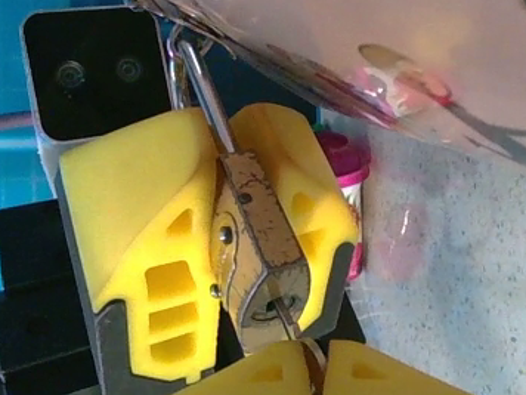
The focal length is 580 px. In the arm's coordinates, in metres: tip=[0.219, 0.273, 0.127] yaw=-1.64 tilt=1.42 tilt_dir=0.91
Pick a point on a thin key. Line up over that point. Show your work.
Thin key: at (293, 324)
Going straight down, the gripper lands: right of the picture
Gap right in the picture ≈ -0.017 m
Gap up in the picture ≈ 0.005 m
Picture right, in the arm's axes = (cos(yaw), sin(yaw)) = (cos(-1.64), sin(-1.64)) = (-0.069, -0.998)
Picture up, in the arm's axes = (-sin(yaw), cos(yaw)) = (0.998, -0.069)
Move = gap right · picture right + gap up · picture up = -0.017 · (-0.069, -0.998) + 0.005 · (0.998, -0.069) = (0.006, 0.017) m
Target = tip + move = (0.219, 0.273) + (0.006, 0.017) = (0.225, 0.290) m
Length of the move = √(0.006² + 0.017²) = 0.018 m
Lined up to begin with (within 0.02 m)? 0.018 < 0.02, so yes
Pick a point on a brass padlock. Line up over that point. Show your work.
Brass padlock: at (257, 243)
Going straight down, the gripper lands: right of the picture
Gap right in the picture ≈ 0.000 m
Gap up in the picture ≈ 0.021 m
Picture right, in the arm's axes = (cos(yaw), sin(yaw)) = (cos(-1.64), sin(-1.64)) = (-0.069, -0.998)
Picture up, in the arm's axes = (-sin(yaw), cos(yaw)) = (0.998, -0.069)
Move = gap right · picture right + gap up · picture up = 0.000 · (-0.069, -0.998) + 0.021 · (0.998, -0.069) = (0.021, -0.001) m
Target = tip + move = (0.219, 0.273) + (0.021, -0.001) = (0.240, 0.272) m
Length of the move = √(0.021² + (-0.001)²) = 0.021 m
Lined up to begin with (within 0.02 m)? 0.021 ≥ 0.02, so no
